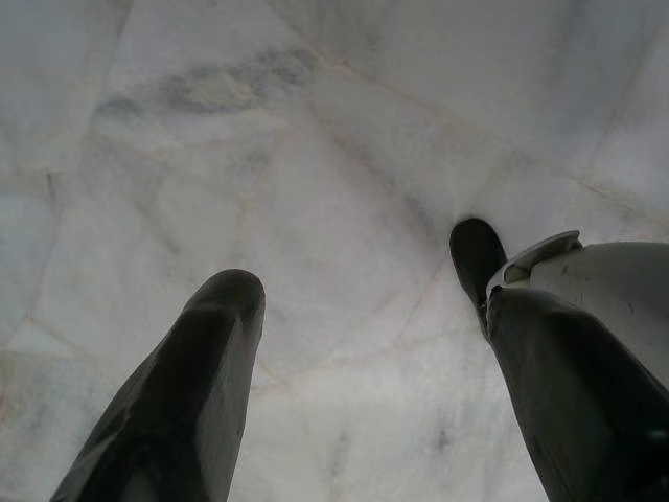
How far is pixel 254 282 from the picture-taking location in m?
0.10

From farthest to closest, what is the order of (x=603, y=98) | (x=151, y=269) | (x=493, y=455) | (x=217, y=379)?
(x=151, y=269)
(x=493, y=455)
(x=603, y=98)
(x=217, y=379)

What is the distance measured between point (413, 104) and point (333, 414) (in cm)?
49.6

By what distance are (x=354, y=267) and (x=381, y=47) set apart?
32.7 cm

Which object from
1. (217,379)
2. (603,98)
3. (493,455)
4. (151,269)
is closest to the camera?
(217,379)

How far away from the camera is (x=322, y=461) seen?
694mm

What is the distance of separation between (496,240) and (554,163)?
0.435 feet

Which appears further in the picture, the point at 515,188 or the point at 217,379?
the point at 515,188

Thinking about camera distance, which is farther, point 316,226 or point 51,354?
point 51,354

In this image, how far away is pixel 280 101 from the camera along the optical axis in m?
0.65

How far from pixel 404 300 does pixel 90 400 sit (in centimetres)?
60.4

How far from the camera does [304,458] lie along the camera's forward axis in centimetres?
70.0

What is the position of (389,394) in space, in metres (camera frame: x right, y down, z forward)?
(0.086, 0.225, 0.661)

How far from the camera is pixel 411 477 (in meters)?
0.67

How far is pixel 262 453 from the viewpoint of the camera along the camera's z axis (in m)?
0.71

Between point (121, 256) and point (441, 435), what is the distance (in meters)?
0.61

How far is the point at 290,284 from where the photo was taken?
674 millimetres

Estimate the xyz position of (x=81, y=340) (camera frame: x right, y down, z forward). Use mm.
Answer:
(-462, 162, 769)

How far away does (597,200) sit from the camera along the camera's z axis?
583mm

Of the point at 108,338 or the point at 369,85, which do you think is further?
the point at 108,338

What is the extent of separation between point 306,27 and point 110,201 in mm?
437

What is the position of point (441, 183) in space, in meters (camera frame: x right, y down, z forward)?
(0.156, -0.099, 0.616)

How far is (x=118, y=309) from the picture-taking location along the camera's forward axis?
2.444 feet
